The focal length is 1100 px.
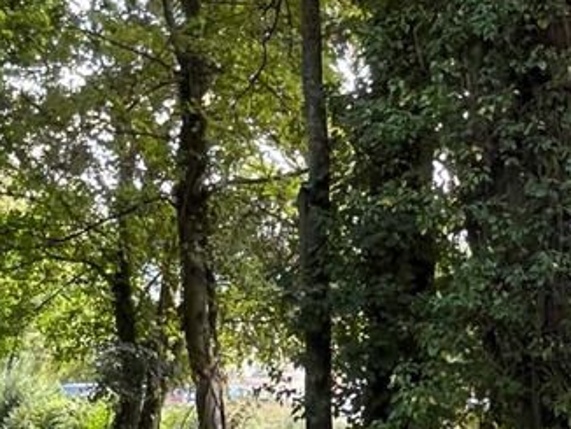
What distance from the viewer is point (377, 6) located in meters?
6.73

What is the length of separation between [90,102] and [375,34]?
21.3 feet

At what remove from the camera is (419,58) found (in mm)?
6224

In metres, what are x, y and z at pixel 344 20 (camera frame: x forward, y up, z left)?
(8.32, 1.47, -0.44)

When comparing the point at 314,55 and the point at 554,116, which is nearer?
the point at 554,116

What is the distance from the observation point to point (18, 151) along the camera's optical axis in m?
13.1

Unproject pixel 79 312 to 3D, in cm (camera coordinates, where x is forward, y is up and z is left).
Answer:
(1789, -160, 334)

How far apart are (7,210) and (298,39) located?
693cm

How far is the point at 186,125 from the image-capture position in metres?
12.4

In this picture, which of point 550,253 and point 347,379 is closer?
point 550,253

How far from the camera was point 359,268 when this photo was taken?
6807 mm

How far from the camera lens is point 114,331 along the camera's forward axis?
16655mm

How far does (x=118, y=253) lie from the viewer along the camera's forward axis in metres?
15.3

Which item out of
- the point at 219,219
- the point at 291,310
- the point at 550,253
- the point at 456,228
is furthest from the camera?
the point at 219,219

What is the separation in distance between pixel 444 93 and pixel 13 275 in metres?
11.7

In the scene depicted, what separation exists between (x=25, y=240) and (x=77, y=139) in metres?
1.81

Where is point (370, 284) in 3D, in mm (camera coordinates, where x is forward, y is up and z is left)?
(6727, -430, -521)

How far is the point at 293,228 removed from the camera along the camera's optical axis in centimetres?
1008

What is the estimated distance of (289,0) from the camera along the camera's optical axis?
1074 cm

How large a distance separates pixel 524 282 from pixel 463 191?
695mm

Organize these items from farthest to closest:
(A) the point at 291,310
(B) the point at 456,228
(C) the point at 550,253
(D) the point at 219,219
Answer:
1. (D) the point at 219,219
2. (A) the point at 291,310
3. (B) the point at 456,228
4. (C) the point at 550,253

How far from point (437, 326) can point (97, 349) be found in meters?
10.3

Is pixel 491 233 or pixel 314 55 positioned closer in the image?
pixel 491 233
